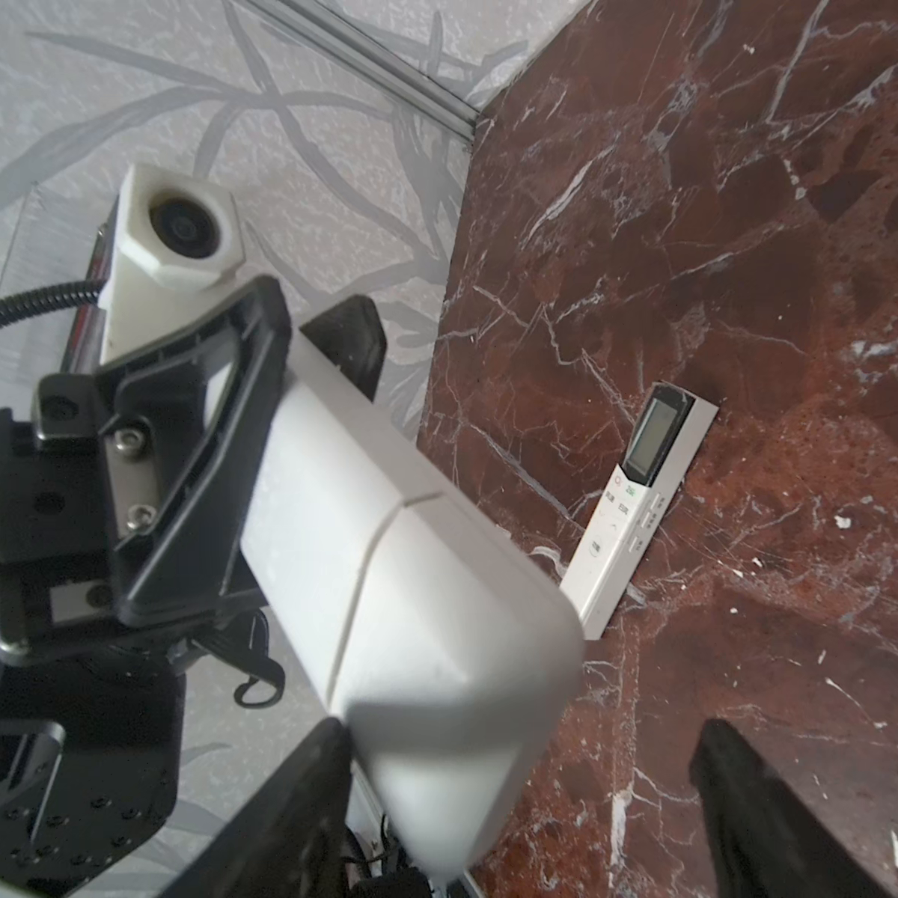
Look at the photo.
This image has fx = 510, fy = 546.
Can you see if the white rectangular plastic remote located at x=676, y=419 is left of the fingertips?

nope

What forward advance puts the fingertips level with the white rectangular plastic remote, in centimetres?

Measured along the approach axis, the fingertips are short of the white rectangular plastic remote by 18.6 centimetres.

